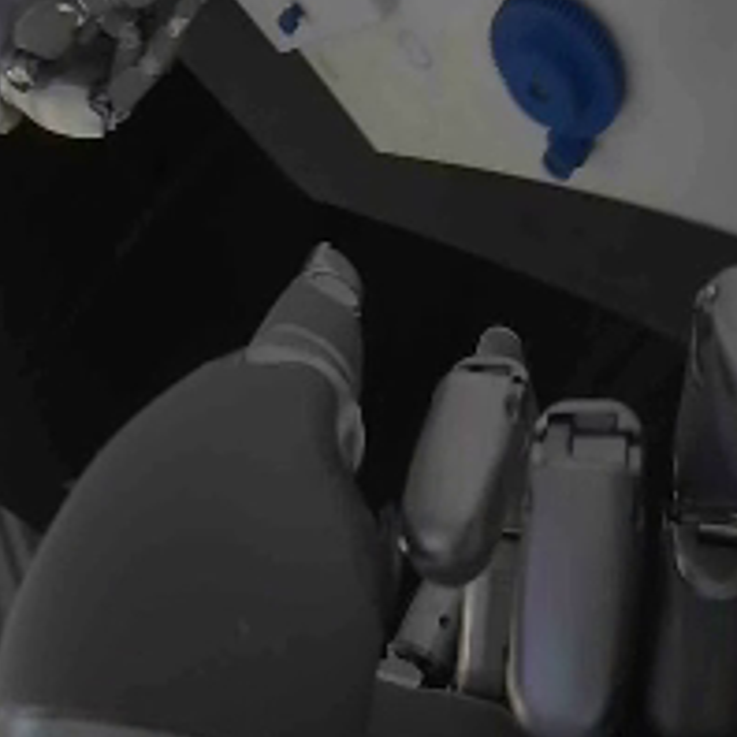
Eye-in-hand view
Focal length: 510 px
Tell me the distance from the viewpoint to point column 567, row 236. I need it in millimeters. Approximately 330 mm.
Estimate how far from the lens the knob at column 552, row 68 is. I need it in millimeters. Somewhere near 181 mm.
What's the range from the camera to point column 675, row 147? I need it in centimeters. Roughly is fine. The camera is 19 cm from point column 675, row 147.
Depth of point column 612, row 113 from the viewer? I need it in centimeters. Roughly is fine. 18 cm.
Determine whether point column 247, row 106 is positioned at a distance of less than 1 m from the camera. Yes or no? Yes
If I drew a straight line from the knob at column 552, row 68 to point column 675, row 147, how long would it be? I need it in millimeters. approx 61 mm
